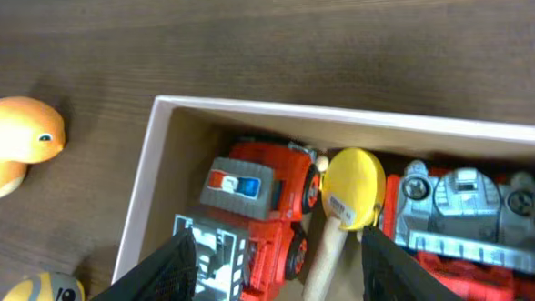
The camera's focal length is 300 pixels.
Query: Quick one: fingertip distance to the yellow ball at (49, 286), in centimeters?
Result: 25.0
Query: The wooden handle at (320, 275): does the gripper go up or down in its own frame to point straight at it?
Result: down
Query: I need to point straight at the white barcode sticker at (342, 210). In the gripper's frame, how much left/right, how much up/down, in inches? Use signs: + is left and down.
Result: [-1.7, 1.7]
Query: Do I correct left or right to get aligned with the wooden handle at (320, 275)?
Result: right
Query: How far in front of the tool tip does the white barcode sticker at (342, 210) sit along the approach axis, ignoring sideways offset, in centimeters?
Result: 7.2
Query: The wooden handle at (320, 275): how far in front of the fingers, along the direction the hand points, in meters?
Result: 0.062
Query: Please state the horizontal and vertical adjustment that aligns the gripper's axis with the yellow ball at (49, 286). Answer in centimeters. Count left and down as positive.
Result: [18.3, 14.2]
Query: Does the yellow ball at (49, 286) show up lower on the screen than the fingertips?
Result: yes
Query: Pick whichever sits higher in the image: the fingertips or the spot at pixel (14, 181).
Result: the spot at pixel (14, 181)
